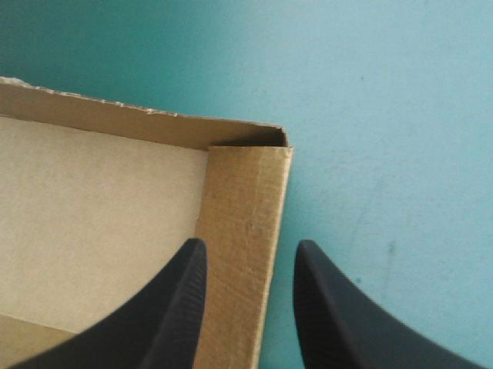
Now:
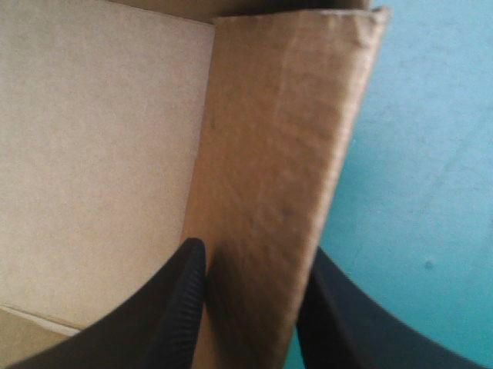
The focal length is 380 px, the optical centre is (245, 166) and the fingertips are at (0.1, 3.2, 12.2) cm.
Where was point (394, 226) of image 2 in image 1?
[336, 258]
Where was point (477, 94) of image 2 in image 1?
[365, 184]
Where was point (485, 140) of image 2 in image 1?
[374, 206]
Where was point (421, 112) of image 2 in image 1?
[339, 194]
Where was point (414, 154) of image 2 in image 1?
[339, 216]
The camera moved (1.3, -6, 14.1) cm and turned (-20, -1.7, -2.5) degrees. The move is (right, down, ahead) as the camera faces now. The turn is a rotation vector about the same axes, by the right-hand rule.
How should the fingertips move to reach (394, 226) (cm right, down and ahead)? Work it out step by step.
Match in image 1: (336, 258)
Lens distortion: small
With the camera's turn undone = (336, 258) rotated by (20, 1.7, 2.5) degrees = (345, 128)
Parallax in y = 128 - 226 = -98 px
Pixels from centre = 128 - 166 = -38 px
Depth = (focal length · move down - pixels from centre · move ahead) / parallax = (380 · (-6) - (-38) · 14.1) / (-98) = (-2280 - (-535.8)) / (-98) = -1744.2 / (-98) = 17.8 cm
Right of the camera = (x - centre x) · depth / focal length = (394 - 245) · 17.8 / 380 = 7.0 cm
Down from the camera = (y - centre y) · depth / focal length = (226 - 166) · 17.8 / 380 = 2.8 cm
From the fingertips = (right, down, depth) - fingertips = (7.0, 2.8, 17.8) - (0.1, 3.2, 12.2) = (6.9, -0.4, 5.6) cm
Between the fingers? no
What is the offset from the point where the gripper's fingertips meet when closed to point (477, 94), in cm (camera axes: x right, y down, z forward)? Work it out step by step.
Match in image 1: (365, 184)
Lens distortion: small
With the camera's turn undone = (365, 184) rotated by (20, 1.7, 2.5) degrees = (385, 53)
Parallax in x = 385 - 477 = -92 px
Pixels from centre = 385 - 245 = 140 px
Depth = (focal length · move right - pixels from centre · move ahead) / parallax = (380 · 1.3 - 140 · 14.1) / (-92) = (494 - 1974) / (-92) = -1480 / (-92) = 16.1 cm
Right of the camera = (x - centre x) · depth / focal length = (477 - 245) · 16.1 / 380 = 9.8 cm
Down from the camera = (y - centre y) · depth / focal length = (94 - 166) · 16.1 / 380 = -3.1 cm
From the fingertips = (right, down, depth) - fingertips = (9.8, -3.1, 16.1) - (0.1, 3.2, 12.2) = (9.7, -6.3, 3.9) cm
Between the fingers? no
